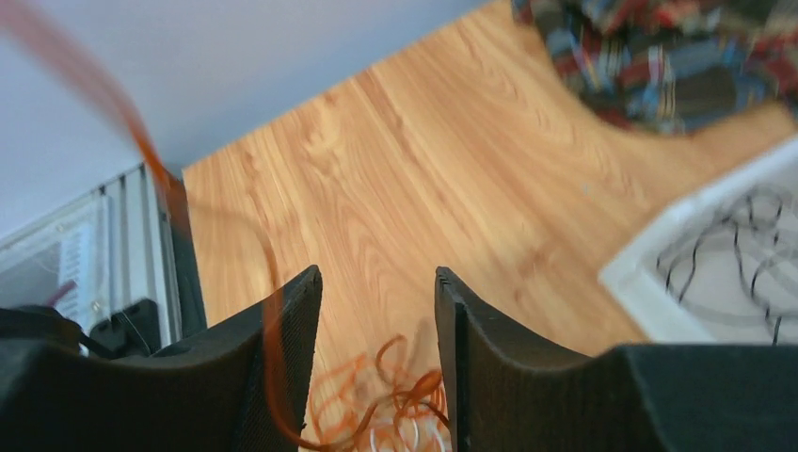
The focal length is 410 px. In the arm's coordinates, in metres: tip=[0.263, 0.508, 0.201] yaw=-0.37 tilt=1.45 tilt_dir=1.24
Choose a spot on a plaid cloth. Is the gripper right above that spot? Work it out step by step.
Plaid cloth: pixel (669, 63)
Spot straight below the gripper: (449, 380)
Offset right in the image: about 0.216 m
Offset up in the image: about 0.245 m
Image right, in the arm's axes = (cos(yaw), sin(yaw)) = (cos(-0.37), sin(-0.37)) = (0.932, -0.362)
Image up, in the arm's axes = (-sin(yaw), cos(yaw)) = (0.362, 0.932)
Move = offset right * image right + offset up * image up = 0.216 * (0.932, -0.362) + 0.245 * (0.362, 0.932) = (0.290, 0.150) m
Target = tip + move = (0.263, 0.508) + (0.290, 0.150) = (0.553, 0.658) m
Distance to move = sqrt(0.290^2 + 0.150^2) = 0.326 m
Lined up (within 0.02 m)? 0.326 >= 0.02, so no
